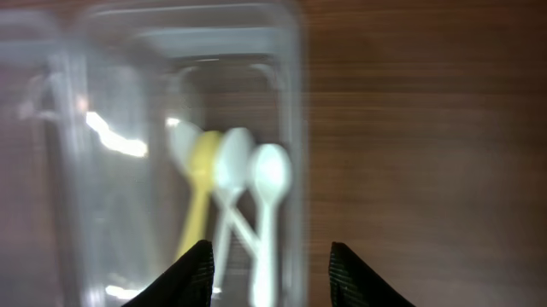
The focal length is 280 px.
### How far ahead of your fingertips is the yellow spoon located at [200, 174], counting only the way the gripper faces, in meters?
Still 0.15 meters.

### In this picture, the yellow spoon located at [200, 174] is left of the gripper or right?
Confirmed: left.

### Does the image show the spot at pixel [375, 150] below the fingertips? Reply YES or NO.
NO.

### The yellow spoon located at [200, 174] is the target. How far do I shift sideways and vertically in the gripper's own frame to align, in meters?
Move 0.07 meters to the left and 0.05 meters down.

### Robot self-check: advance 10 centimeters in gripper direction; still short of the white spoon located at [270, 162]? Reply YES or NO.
YES

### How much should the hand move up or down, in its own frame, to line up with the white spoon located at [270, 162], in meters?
The up/down offset of the white spoon located at [270, 162] from the tool axis, in gripper coordinates, is 0.04 meters down.

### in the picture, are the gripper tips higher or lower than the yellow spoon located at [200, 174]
In the picture, the gripper tips appear lower than the yellow spoon located at [200, 174].

